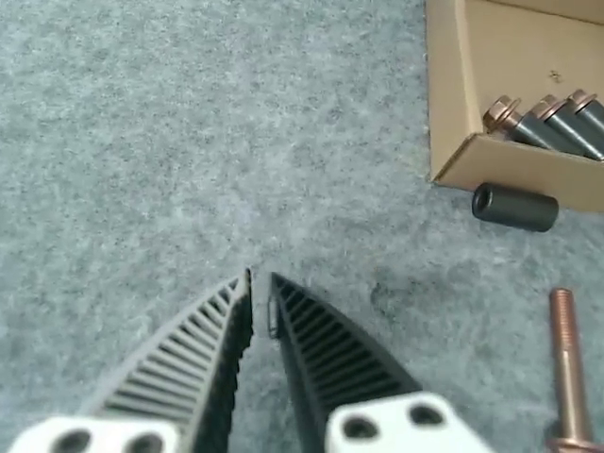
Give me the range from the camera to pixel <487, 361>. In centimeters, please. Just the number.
16.9
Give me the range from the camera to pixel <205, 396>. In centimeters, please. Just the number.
8.1
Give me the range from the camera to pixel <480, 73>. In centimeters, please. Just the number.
23.7
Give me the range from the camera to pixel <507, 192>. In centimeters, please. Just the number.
19.3
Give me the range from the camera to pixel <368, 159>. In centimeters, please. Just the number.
20.8
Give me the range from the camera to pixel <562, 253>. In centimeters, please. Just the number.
19.6
